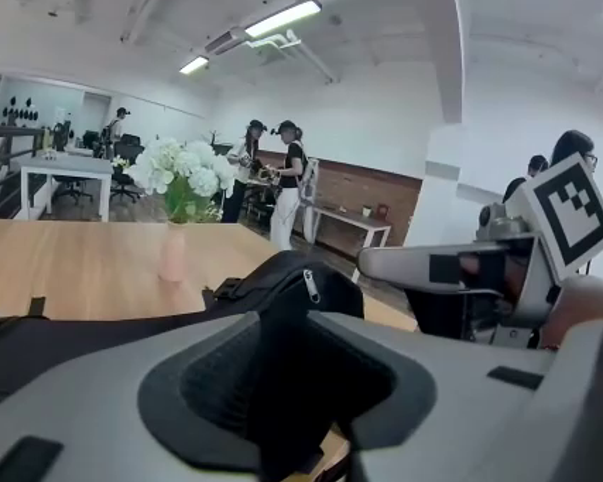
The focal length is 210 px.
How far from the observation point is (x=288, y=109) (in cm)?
347.1

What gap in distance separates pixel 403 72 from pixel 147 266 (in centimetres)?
356.4

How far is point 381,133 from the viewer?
2666 millimetres

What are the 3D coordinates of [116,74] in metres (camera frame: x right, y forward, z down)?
(-4.042, 2.765, -3.583)

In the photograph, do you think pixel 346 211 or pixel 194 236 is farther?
pixel 346 211

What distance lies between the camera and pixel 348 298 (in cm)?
20.2

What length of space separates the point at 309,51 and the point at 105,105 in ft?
15.299

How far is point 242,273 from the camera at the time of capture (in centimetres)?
53.4

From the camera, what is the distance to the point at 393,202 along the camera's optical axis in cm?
274.3

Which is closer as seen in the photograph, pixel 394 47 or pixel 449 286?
pixel 449 286

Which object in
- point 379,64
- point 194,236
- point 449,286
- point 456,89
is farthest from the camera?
point 379,64

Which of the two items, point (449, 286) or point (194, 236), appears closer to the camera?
point (449, 286)

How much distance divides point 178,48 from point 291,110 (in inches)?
117.29

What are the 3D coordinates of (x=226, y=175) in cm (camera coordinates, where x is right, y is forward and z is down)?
(-12.5, 33.0, -10.8)

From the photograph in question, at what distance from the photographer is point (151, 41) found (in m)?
2.688

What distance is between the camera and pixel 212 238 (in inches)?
27.26

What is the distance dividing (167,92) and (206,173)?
5.699 m

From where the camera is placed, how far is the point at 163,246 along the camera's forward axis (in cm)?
38.4

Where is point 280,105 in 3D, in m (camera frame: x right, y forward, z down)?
(-0.368, 3.570, -2.605)

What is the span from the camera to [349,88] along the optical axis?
9.215 ft

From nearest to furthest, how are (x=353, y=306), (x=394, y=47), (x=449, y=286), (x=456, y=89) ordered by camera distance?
1. (x=449, y=286)
2. (x=353, y=306)
3. (x=456, y=89)
4. (x=394, y=47)

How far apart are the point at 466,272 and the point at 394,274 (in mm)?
49

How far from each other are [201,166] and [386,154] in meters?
2.923
